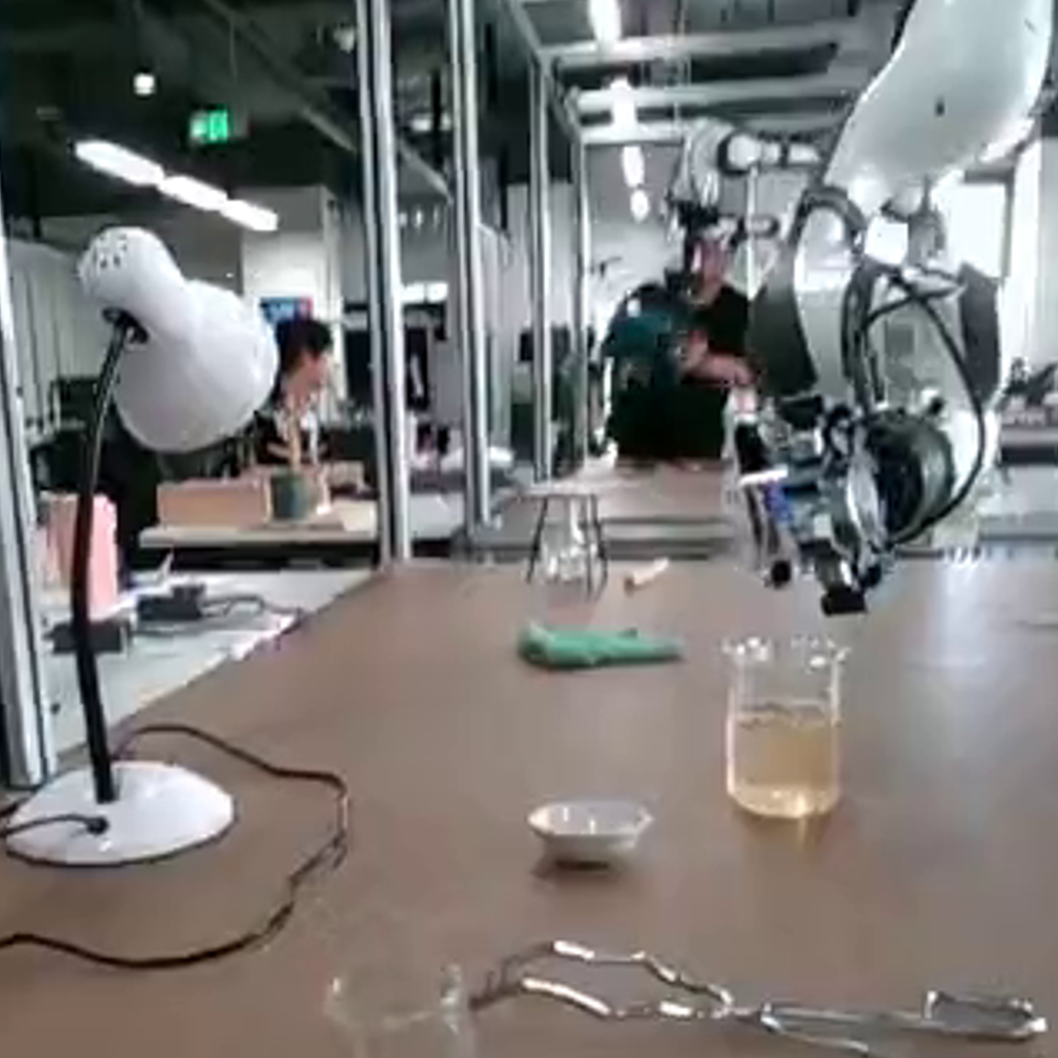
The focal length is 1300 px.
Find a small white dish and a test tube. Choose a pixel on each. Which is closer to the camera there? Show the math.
Small white dish: at (585, 829), depth: about 71.9 cm
Test tube: at (408, 1019), depth: about 18.0 cm
Comparison: 18.0 < 71.9
Answer: test tube
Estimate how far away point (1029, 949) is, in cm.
59.3
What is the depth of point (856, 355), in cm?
93.9
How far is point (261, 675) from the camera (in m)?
1.281
